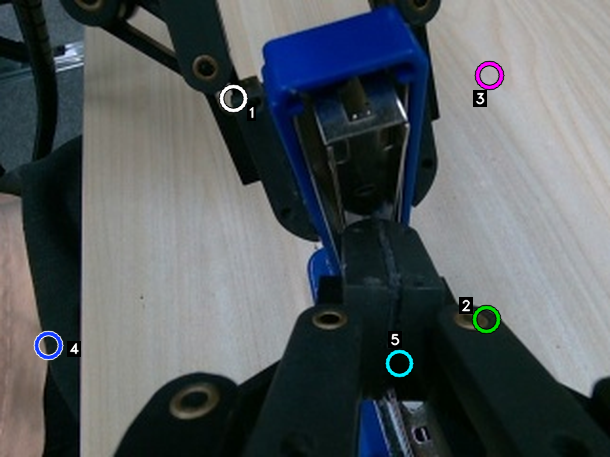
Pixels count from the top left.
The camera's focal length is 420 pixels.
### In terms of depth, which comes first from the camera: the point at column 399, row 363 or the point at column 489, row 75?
Closer: the point at column 399, row 363

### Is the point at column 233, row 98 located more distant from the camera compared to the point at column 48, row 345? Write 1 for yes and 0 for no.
0

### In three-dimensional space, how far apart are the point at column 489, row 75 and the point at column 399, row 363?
The distance is about 20 centimetres.

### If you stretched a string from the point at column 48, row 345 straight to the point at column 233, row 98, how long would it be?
19 centimetres or so.

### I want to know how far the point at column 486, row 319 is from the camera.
7 centimetres.

